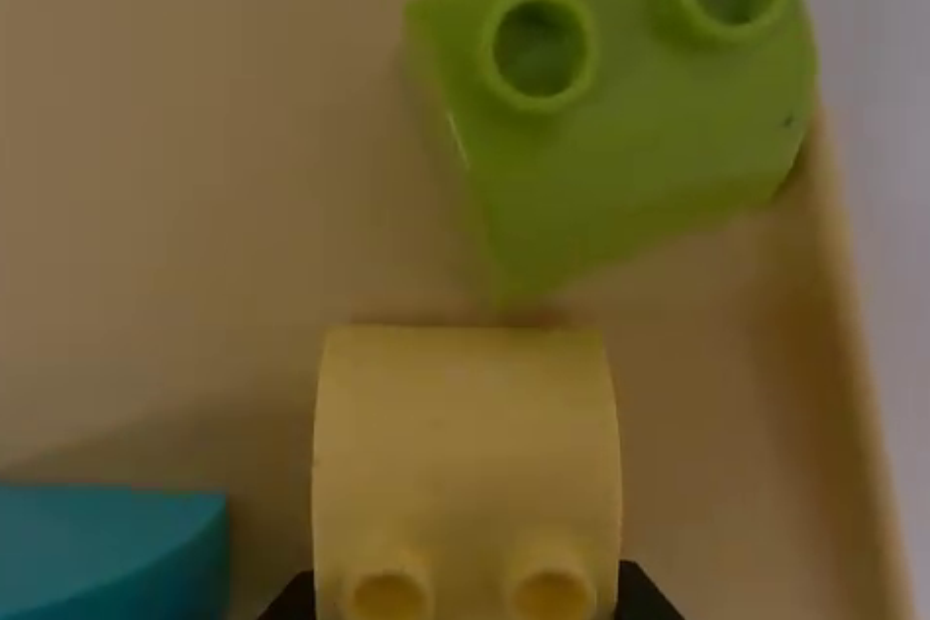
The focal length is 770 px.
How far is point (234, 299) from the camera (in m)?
0.096
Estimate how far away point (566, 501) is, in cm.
7.7
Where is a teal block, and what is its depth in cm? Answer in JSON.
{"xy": [75, 609], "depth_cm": 6.9}
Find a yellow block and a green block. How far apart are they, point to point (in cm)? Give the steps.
Yellow block: at (465, 446), depth ≈ 7.8 cm
Green block: at (622, 91), depth ≈ 6.7 cm
Gap across the image ≈ 3.5 cm
Depth gap = 7.8 - 6.7 = 1.1 cm
Distance = √(gap across the image² + depth gap²) = √(3.5² + 1.1²) = 3.7 cm
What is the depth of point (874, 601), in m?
0.108
